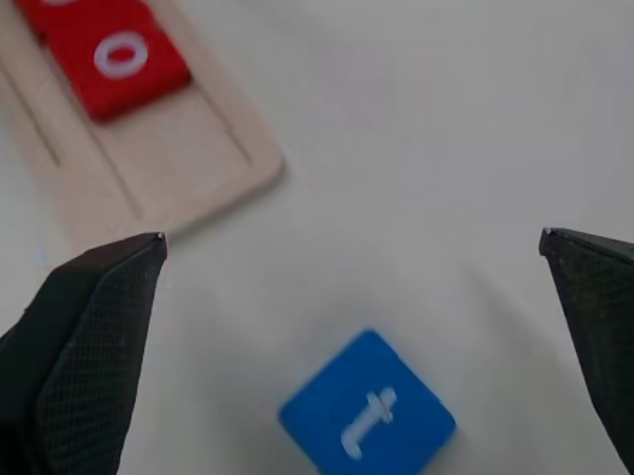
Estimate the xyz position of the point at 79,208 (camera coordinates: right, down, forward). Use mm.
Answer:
(-67, -8, 156)

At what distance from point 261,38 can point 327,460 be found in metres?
0.13

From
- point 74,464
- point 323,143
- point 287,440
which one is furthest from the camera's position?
point 323,143

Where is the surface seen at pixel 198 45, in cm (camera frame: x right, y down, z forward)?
(-3.9, -6.3, 17.8)

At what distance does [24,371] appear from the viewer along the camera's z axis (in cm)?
6.1

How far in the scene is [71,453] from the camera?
0.213ft

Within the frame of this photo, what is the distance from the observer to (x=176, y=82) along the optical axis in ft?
0.56

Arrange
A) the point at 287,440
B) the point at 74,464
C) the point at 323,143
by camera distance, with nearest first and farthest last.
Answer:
the point at 74,464 < the point at 287,440 < the point at 323,143

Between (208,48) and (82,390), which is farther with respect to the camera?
(208,48)

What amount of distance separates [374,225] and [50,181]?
95 millimetres

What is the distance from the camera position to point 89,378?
69 millimetres

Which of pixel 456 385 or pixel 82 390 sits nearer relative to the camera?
pixel 82 390

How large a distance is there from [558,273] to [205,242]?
94mm

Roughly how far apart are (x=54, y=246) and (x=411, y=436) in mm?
106

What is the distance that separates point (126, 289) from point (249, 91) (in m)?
0.11

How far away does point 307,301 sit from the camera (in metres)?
0.16

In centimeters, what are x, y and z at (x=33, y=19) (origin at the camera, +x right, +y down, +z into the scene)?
(-9.0, -6.9, 16.9)

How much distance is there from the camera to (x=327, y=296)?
0.516ft

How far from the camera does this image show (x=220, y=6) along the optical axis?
0.18 m

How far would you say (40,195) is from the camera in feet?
0.51

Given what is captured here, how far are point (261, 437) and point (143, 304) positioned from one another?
0.189 feet

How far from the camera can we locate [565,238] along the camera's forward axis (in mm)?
100

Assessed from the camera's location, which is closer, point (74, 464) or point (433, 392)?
point (74, 464)
